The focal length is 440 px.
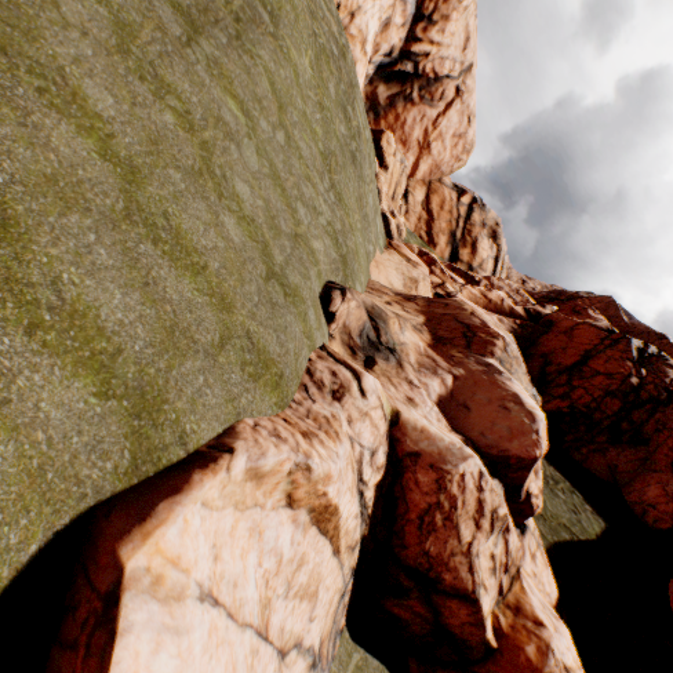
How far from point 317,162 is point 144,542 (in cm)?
1623

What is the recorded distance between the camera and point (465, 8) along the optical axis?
41.9 metres

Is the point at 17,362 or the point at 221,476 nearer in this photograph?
the point at 17,362

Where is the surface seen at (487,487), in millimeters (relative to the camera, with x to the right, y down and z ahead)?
(4442, 4421, 13533)

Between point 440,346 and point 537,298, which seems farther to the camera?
point 537,298

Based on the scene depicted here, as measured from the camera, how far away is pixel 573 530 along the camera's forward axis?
24.2m

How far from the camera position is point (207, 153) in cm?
1083

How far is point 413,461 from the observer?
12.9 meters

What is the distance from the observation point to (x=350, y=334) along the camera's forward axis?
15.9m

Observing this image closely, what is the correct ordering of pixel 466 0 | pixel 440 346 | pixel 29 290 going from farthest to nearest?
1. pixel 466 0
2. pixel 440 346
3. pixel 29 290

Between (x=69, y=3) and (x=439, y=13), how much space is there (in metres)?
43.3

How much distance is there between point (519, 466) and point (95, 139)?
596 inches

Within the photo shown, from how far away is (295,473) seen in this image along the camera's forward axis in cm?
861

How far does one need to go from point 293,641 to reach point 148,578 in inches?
186

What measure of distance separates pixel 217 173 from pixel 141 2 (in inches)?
186

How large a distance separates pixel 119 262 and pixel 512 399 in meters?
14.2

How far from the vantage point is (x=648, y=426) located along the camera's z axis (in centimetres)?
3378

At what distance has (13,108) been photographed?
6.50m

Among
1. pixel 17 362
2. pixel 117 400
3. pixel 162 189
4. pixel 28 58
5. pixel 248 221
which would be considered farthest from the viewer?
pixel 248 221

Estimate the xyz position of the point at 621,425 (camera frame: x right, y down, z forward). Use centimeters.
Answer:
(2082, 641, 3352)

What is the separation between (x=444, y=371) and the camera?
17.3m

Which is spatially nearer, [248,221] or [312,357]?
[248,221]

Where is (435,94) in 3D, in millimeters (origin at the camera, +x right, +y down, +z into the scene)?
(11486, -28426, 50234)
